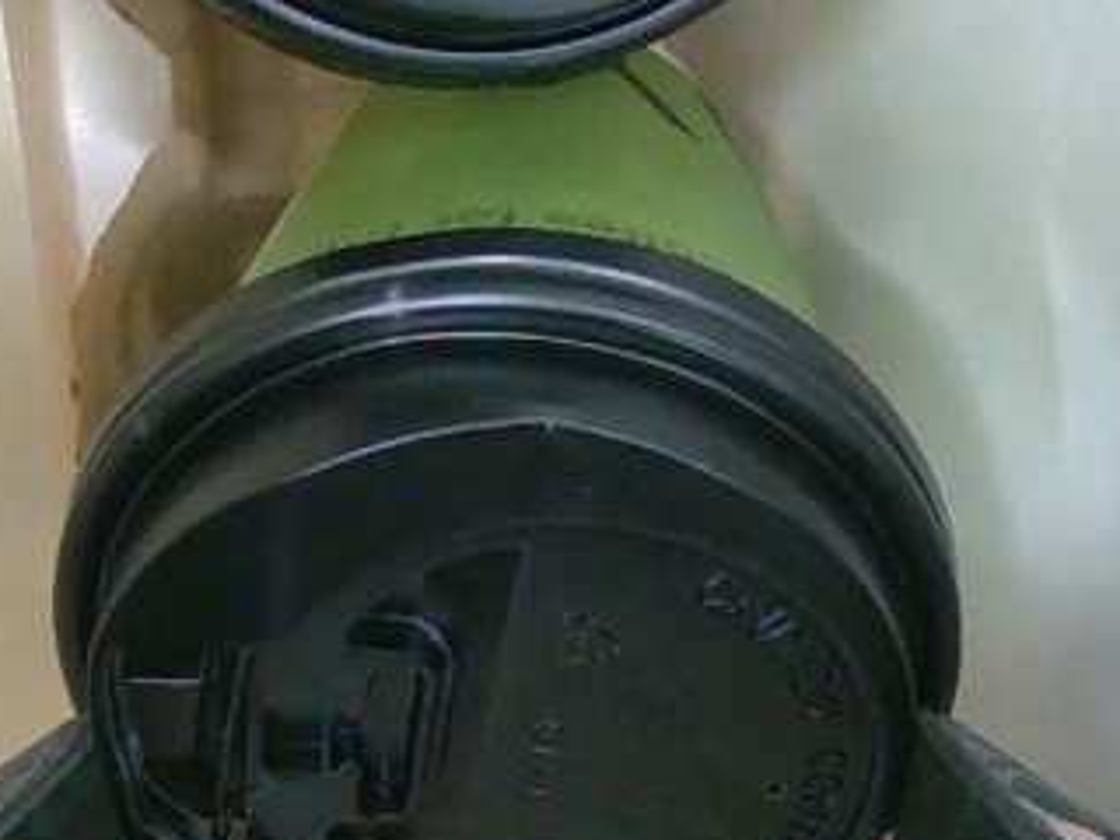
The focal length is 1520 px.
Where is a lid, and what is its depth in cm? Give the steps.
Location: (512, 607)
Opposite edges: (64, 619), (950, 619)
Size in the image = 950 - 64 = 886 px
Actual size ≈ 8.1 cm
Distance from the camera = focal length × actual size / size in the image = 1520 × 8.1 / 886 = 13.9 cm
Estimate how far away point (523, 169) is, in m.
0.15
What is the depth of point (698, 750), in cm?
13.8
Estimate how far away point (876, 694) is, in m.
0.13
